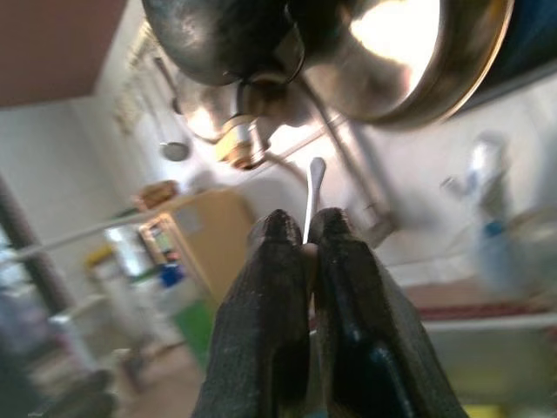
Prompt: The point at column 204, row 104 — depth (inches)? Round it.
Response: Estimated at 20 inches.

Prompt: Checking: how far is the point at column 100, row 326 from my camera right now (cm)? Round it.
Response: Close to 85 centimeters.

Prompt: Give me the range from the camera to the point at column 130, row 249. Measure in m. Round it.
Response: Its depth is about 0.86 meters.

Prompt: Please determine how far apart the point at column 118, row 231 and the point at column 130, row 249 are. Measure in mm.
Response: approx 54 millimeters

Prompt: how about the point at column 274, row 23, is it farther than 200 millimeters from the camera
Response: Yes

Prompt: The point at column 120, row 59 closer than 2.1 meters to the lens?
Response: Yes

